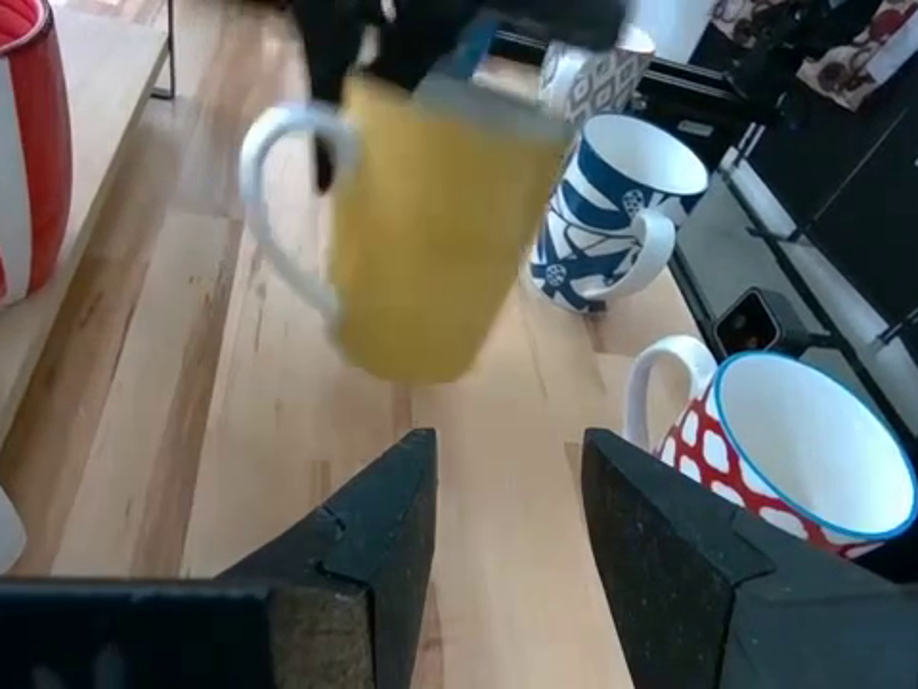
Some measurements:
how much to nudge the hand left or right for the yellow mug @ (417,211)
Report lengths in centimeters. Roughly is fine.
3 left
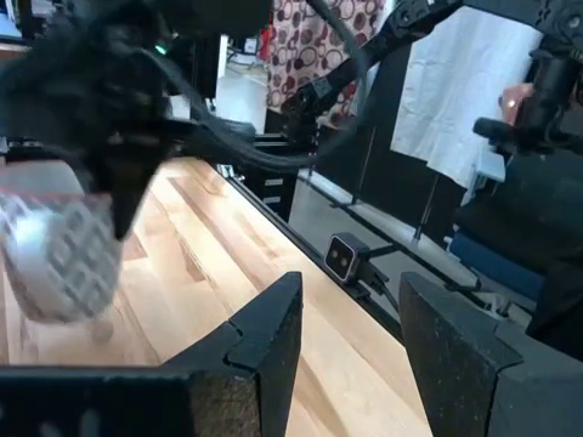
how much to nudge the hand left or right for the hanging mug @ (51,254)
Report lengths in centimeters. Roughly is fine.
18 left
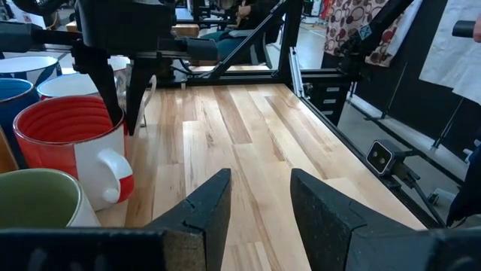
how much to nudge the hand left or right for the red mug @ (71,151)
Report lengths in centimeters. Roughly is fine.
15 left
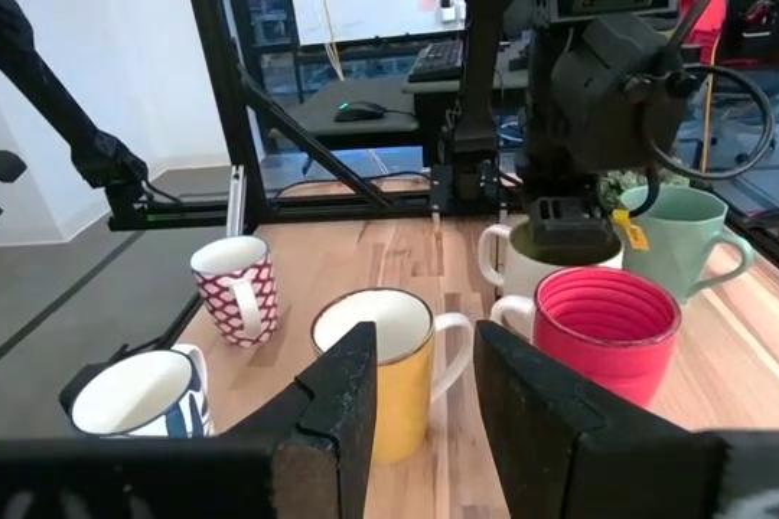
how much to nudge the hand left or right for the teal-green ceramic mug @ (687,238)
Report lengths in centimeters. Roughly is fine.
25 right
